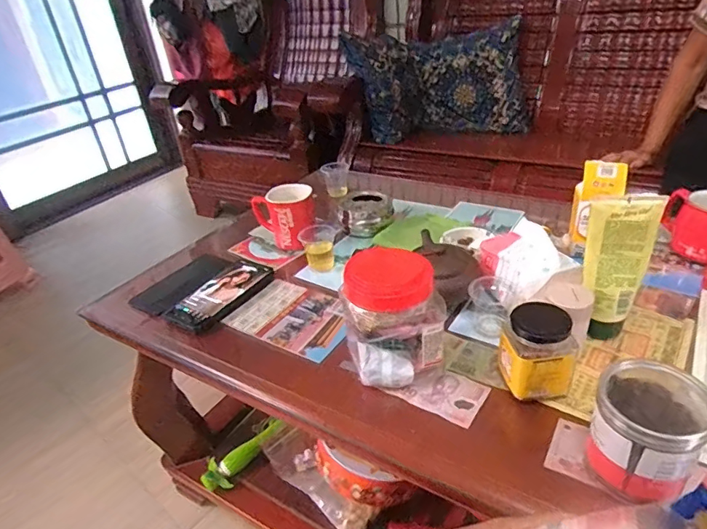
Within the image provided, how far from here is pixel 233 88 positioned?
253.2cm

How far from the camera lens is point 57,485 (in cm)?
111.7

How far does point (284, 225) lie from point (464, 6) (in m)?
1.58

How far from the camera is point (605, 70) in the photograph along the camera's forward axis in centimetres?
171.9

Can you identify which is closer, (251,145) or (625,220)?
(625,220)

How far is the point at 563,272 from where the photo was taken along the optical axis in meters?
0.57

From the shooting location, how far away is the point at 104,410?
1.26 m

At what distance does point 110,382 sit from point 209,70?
1763 millimetres

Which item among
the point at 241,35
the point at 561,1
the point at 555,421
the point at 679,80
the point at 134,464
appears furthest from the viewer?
the point at 241,35

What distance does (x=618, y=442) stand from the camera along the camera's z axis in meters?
0.39

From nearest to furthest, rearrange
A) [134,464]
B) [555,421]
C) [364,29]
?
[555,421] < [134,464] < [364,29]

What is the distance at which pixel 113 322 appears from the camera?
77.1 centimetres

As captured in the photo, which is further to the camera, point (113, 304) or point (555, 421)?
point (113, 304)

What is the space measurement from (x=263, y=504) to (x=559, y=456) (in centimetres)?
64.4

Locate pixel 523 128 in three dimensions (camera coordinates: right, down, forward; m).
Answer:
(0.646, -0.518, 1.824)

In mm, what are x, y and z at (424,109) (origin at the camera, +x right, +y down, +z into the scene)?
(279, -611, 1895)

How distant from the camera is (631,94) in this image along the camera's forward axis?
1664 millimetres

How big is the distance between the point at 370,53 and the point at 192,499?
1.44 m

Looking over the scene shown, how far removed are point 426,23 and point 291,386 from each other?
6.109 feet

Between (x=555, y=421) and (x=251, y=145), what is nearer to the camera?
(x=555, y=421)

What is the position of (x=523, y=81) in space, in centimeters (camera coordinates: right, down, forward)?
(64.6, -69.8, 182.6)

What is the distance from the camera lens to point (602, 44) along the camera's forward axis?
173.2cm

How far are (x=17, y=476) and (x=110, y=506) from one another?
0.914 feet
